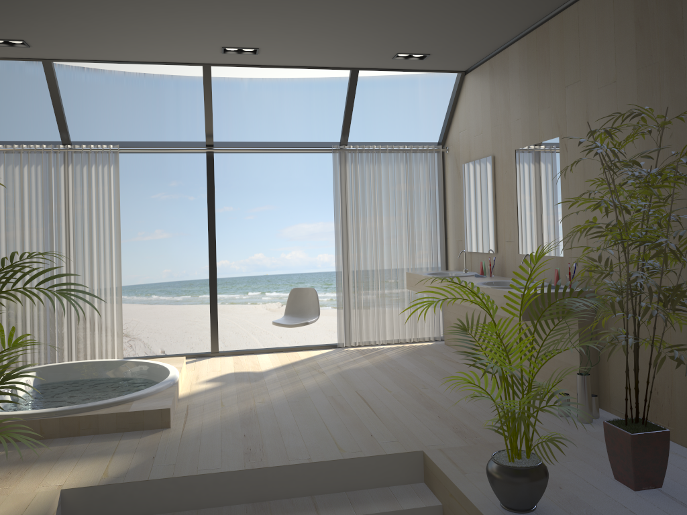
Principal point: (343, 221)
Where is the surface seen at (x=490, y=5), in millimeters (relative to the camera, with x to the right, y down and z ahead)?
(1020, -1510, 4132)

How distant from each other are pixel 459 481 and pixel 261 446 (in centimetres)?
115

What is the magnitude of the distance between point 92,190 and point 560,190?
164 inches

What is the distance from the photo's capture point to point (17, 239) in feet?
18.0

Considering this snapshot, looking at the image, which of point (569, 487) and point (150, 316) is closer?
point (569, 487)

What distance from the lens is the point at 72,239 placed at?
18.5 ft

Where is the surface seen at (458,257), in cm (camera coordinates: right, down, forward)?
(109, 33, 560)

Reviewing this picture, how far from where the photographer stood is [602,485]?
8.96 feet

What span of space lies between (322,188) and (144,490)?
13674 mm

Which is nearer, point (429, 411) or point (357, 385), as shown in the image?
point (429, 411)

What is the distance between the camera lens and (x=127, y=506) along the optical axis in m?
2.91

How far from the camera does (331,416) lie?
12.7 feet

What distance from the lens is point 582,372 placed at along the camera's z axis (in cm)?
387

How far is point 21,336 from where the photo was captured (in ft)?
6.81

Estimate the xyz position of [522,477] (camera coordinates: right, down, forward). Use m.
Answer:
(0.73, 1.05, 2.43)

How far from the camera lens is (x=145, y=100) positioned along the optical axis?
1553 centimetres

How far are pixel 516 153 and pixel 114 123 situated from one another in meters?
12.7

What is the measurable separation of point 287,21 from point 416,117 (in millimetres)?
12352

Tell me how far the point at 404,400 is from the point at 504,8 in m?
2.86

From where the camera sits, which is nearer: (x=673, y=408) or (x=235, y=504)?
(x=235, y=504)

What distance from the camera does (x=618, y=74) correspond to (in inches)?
143

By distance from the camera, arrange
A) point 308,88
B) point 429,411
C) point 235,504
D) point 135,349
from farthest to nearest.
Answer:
point 308,88 > point 135,349 > point 429,411 > point 235,504

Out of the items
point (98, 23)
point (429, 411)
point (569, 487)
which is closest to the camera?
point (569, 487)
